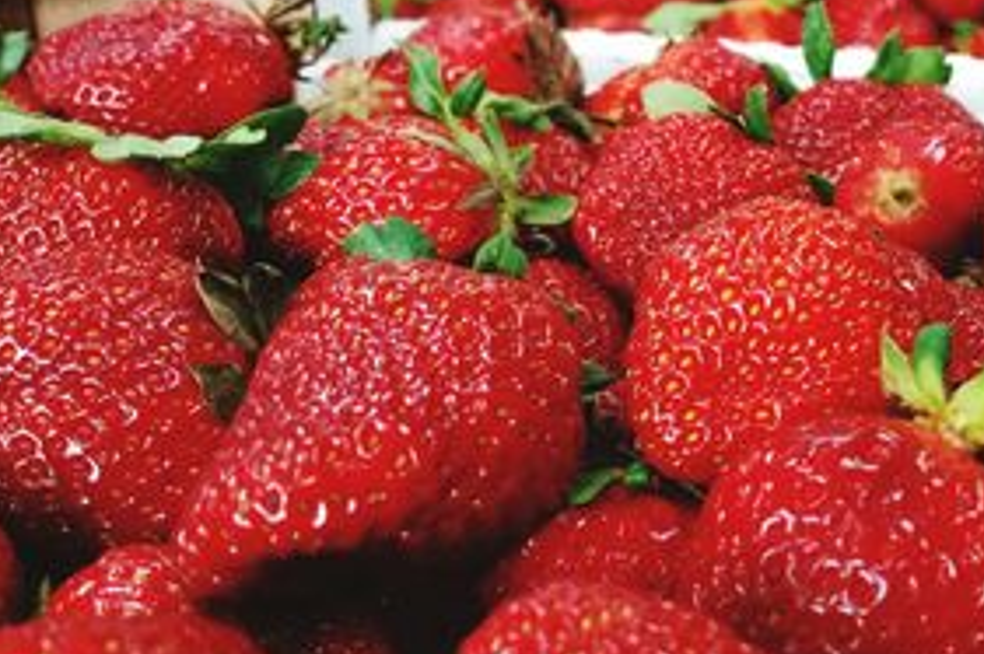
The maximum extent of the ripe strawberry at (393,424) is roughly 5 centimetres.
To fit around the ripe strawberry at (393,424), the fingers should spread 3 centimetres.
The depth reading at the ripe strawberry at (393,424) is 27 centimetres.
